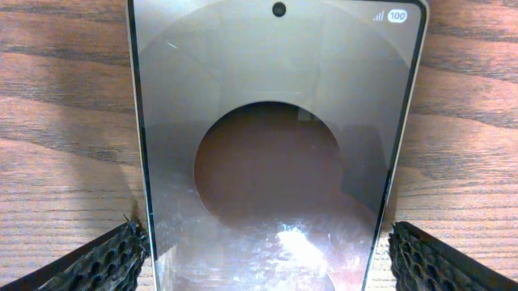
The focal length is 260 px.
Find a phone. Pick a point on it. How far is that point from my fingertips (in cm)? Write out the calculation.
Where the fingertips would meet: pixel (258, 238), depth ≈ 9.5 cm
Phone: pixel (273, 80), depth ≈ 7.5 cm
Forward = object depth − fingertip depth = 7.5 − 9.5 = -2.0 cm
Right of the fingertips ≈ 0.5 cm
Down from the fingertips ≈ -5.2 cm
Distance = √(forward² + right² + down²) = √((-2.0)² + 0.5² + (-5.2)²) = 5.6 cm
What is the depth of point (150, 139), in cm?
8.1
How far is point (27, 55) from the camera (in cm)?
7.5
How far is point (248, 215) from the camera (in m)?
0.091
